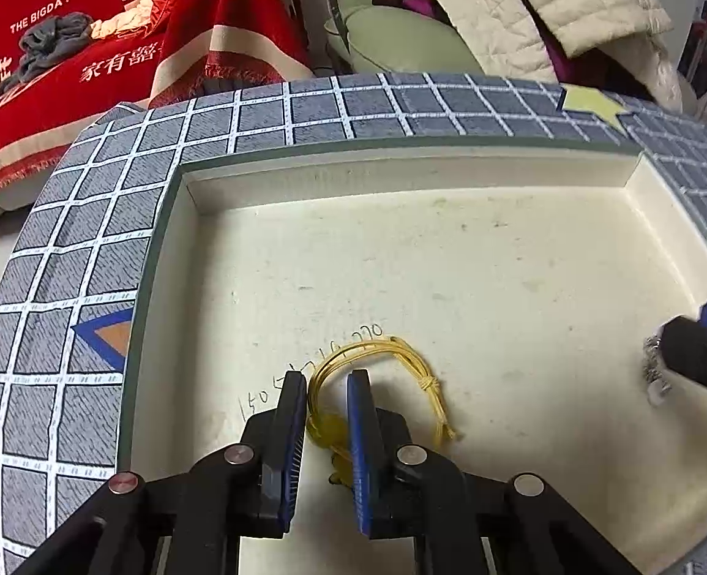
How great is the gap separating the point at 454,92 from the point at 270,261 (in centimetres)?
21.7

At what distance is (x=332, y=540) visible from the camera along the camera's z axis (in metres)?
0.11

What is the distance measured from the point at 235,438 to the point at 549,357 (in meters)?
0.13

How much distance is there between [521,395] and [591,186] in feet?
0.52

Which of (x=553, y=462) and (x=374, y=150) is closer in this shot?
(x=553, y=462)

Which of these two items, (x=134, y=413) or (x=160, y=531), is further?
(x=134, y=413)

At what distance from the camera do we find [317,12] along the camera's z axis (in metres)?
1.17

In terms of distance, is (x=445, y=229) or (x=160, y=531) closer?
(x=160, y=531)

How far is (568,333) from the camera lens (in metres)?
0.15

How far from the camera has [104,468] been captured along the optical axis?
0.12 m

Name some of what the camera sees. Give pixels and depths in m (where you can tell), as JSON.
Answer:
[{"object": "gridded grey cloth", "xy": [79, 210], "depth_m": 0.198}, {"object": "cream tray", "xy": [446, 257], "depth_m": 0.173}, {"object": "pale green chair", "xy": [412, 40], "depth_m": 0.493}, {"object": "red blanket", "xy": [35, 26]}]

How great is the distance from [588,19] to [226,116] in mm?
532

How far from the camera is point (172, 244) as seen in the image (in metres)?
0.15

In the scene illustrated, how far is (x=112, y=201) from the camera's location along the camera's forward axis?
7.93 inches

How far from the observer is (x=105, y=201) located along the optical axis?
20.1cm

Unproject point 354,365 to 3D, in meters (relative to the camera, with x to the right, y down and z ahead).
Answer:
(0.001, 0.029, 0.141)

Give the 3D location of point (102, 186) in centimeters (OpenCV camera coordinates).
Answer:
(-17.1, -7.0, 21.1)

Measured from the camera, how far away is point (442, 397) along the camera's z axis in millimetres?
135
